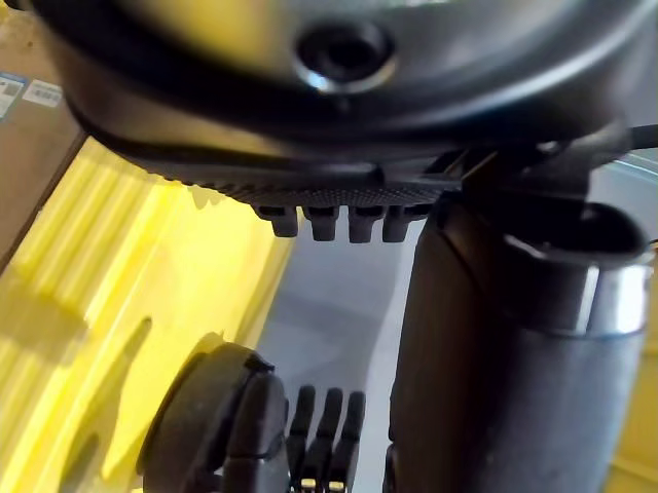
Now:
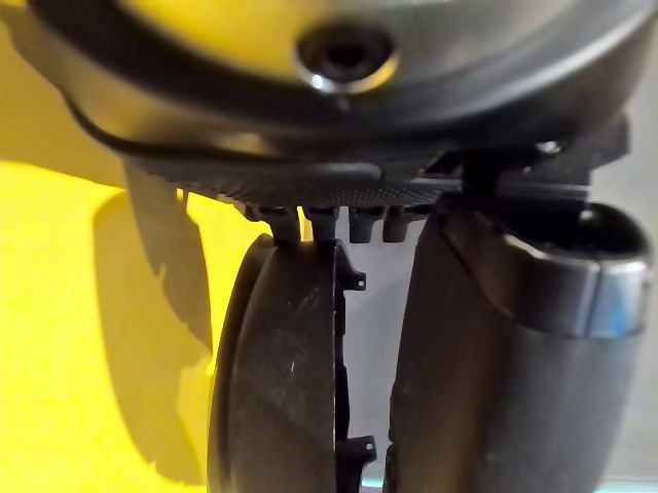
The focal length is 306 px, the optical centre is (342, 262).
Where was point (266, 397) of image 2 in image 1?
[197, 392]
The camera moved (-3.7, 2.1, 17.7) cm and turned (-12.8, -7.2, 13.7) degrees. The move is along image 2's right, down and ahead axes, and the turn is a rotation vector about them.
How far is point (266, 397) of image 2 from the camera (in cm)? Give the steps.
Match in image 1: (197, 392)
Lens distortion: small
With the camera's turn undone = (197, 392) rotated by (12.8, 7.2, -13.7) degrees = (273, 336)
Parallax in y = 336 − 397 = -61 px
Pixels from centre = 336 − 262 = 74 px
Depth = (focal length × move down − pixels from centre × move ahead) / parallax = (306 × 2.1 − 74 × 17.7) / (-61) = (642.6 − 1309.8) / (-61) = -667.2 / (-61) = 10.9 cm
